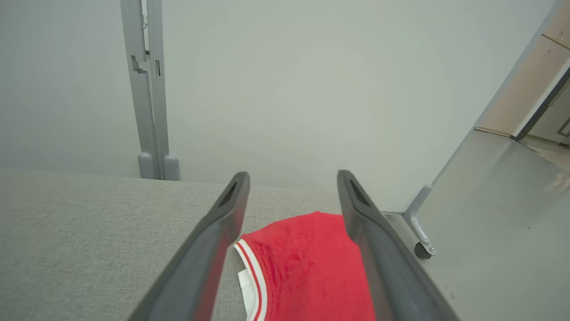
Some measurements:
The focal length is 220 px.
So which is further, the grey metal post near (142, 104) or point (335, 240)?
The grey metal post near (142, 104).
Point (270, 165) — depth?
0.714 metres.
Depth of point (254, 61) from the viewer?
0.539 metres.
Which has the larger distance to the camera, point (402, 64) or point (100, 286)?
Point (402, 64).
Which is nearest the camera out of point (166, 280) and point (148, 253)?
Point (166, 280).
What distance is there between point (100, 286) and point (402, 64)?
0.746 metres.
